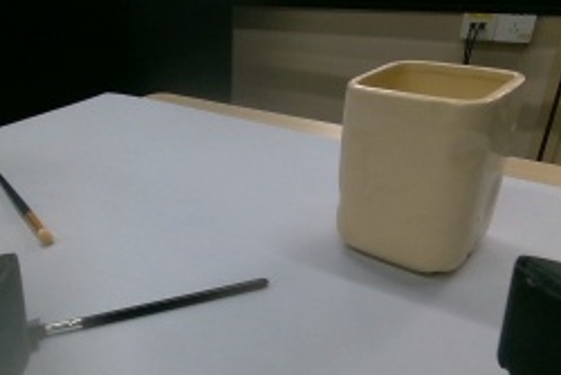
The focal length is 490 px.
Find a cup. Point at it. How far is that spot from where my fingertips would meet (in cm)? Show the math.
Where the fingertips would meet: at (255, 265), depth ≈ 11.2 cm
Cup: at (429, 111), depth ≈ 25.1 cm
Ahead = object depth − fingertip depth = 25.1 − 11.2 = 13.9 cm
Right of the fingertips ≈ 10.1 cm
Down from the fingertips ≈ -7.2 cm
Distance = √(ahead² + right² + down²) = √(13.9² + 10.1² + (-7.2)²) = 18.6 cm
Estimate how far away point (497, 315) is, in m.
0.27
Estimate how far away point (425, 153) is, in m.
0.26
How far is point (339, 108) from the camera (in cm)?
166.8
